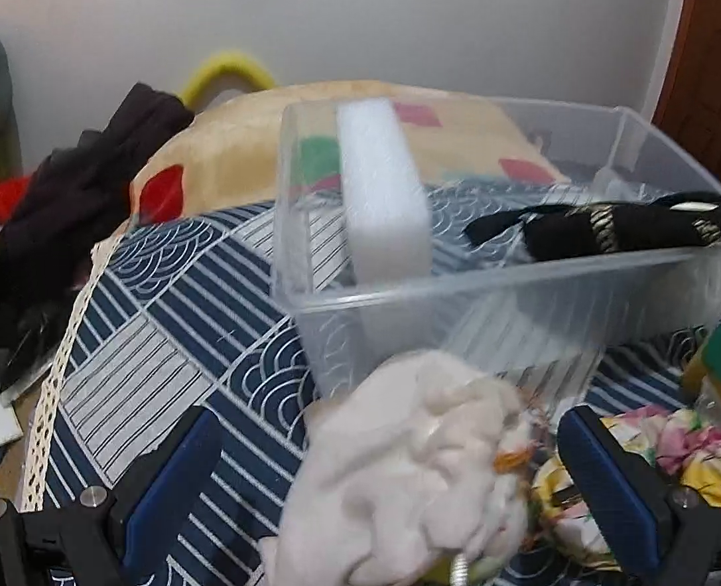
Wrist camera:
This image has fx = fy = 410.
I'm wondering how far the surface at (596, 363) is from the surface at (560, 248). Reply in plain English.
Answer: Roughly 65 millimeters in a straight line.
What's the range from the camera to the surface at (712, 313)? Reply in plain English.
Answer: The camera is 183 millimeters from the surface at (712, 313).
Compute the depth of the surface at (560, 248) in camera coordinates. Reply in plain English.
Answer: The camera is 170 millimeters from the surface at (560, 248).
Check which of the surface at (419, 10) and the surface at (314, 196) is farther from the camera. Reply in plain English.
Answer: the surface at (419, 10)
